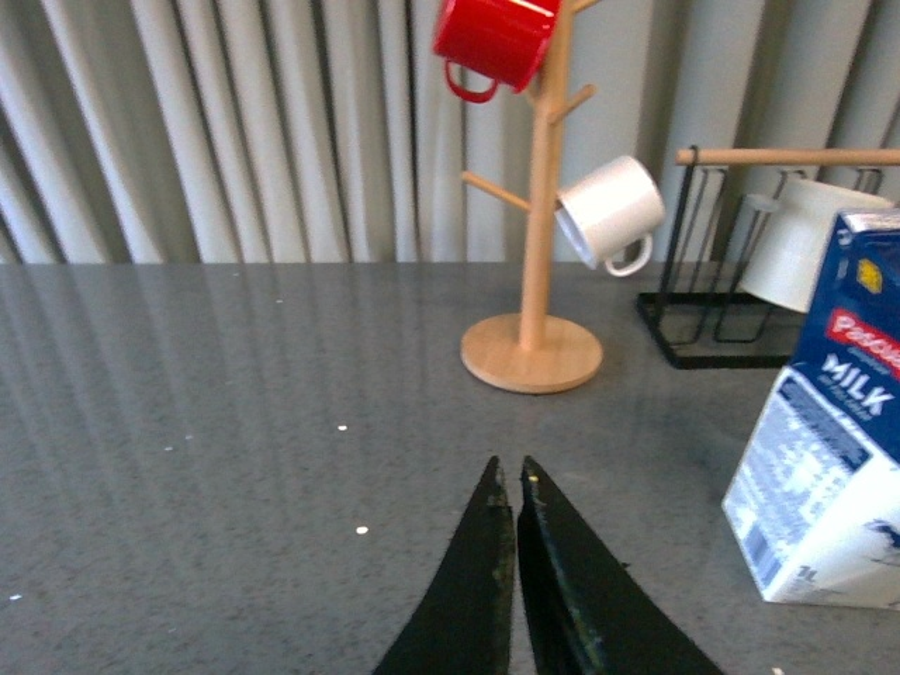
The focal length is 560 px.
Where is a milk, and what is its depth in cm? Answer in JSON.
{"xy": [833, 421], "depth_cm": 26.7}
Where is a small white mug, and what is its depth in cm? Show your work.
Pixel: (611, 211)
Endpoints: (574, 246), (658, 195)
Apparent size = √((658 − 574)² + (246 − 195)²) = 98 px
Actual size ≈ 7.8 cm
Depth = focal length × actual size / apparent size = 560 × 7.8 / 98 = 44.6 cm
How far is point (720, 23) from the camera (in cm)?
56.5
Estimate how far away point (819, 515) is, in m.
0.269
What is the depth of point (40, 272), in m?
0.680
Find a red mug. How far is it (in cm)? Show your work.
Pixel: (492, 42)
Endpoints: (433, 52), (546, 52)
Apparent size = 546 − 433 = 113 px
Actual size ≈ 7.3 cm
Depth = focal length × actual size / apparent size = 560 × 7.3 / 113 = 36.2 cm
